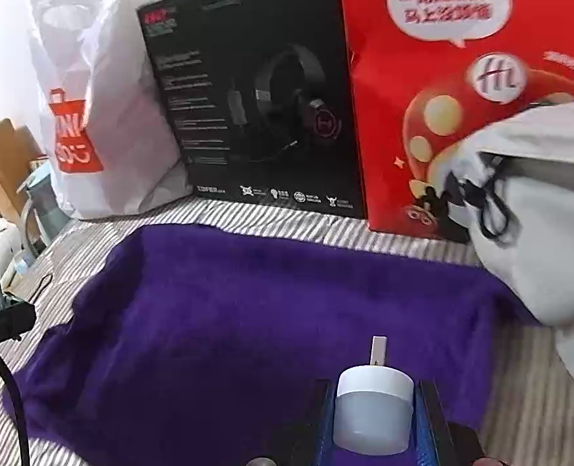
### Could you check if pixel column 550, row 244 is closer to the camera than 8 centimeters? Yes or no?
No

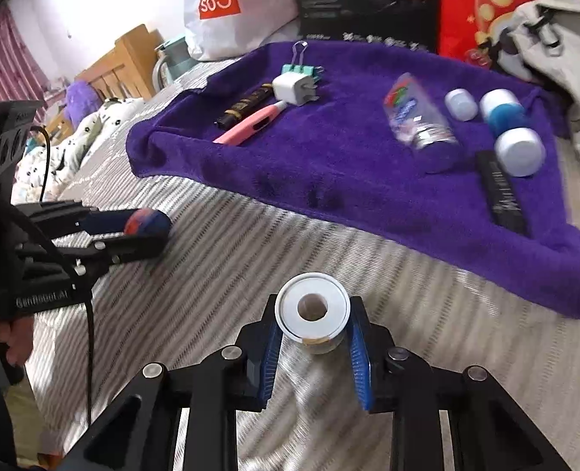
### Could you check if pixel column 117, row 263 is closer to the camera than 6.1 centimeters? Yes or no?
No

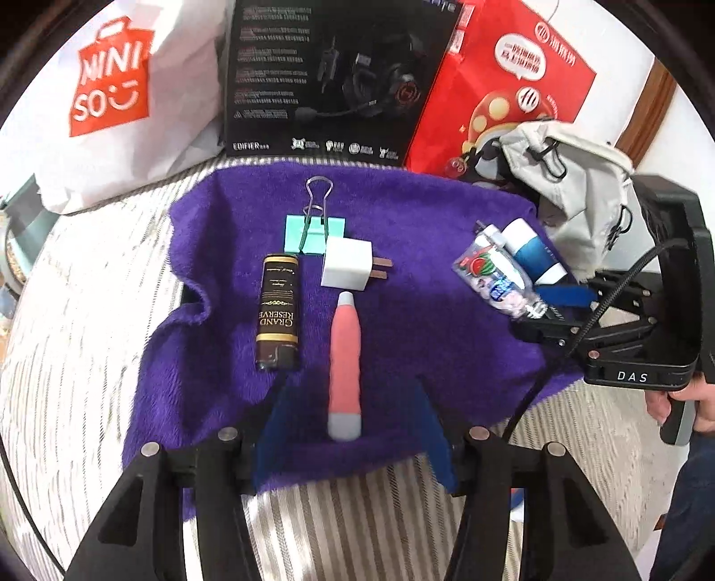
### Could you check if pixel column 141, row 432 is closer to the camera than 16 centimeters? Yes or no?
Yes

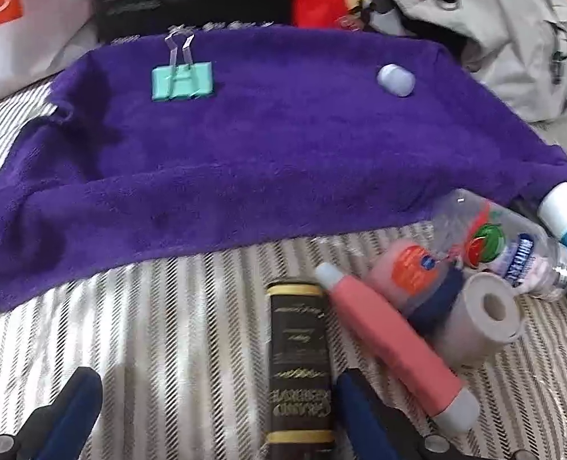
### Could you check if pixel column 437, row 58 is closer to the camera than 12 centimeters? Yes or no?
No

